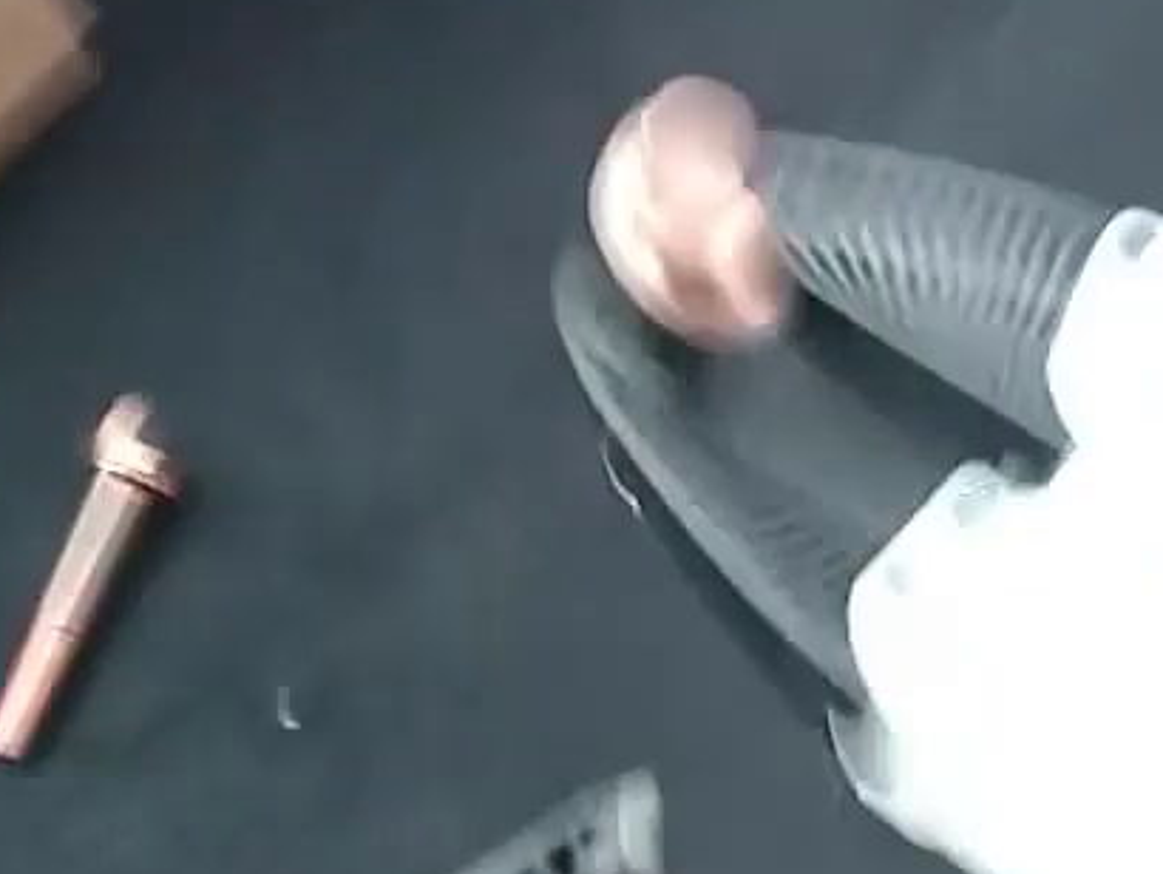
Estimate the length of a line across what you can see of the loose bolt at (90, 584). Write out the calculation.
Physical size ≈ 7.8 cm
Opposite edges: (27, 757), (149, 427)
Size in pixels = √((149 − 27)² + (757 − 427)²) = 352 px
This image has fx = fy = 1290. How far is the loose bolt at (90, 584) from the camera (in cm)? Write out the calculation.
Depth = focal length × physical size ÷ size in pixels = 1290 × 7.8 ÷ 352 = 28.6 cm
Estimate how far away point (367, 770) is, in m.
0.28
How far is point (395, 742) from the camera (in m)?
0.29
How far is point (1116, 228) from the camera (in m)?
0.16
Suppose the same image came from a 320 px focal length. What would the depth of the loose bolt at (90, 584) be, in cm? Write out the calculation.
Depth = focal length × physical size ÷ size in pixels = 320 × 7.8 ÷ 352 = 7.1 cm
